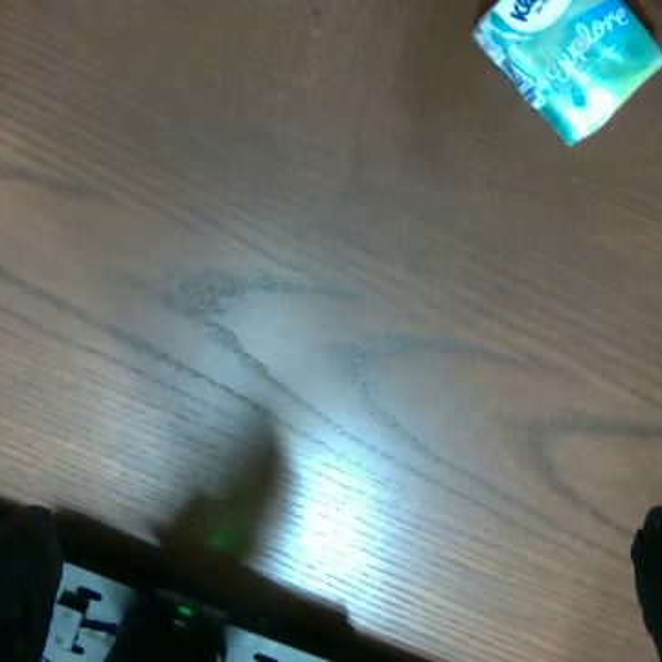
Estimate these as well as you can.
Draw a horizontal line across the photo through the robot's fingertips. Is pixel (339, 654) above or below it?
below
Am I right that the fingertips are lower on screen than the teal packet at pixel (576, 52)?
yes
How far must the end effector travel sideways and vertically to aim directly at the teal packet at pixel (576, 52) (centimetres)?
10.7cm right / 6.8cm up
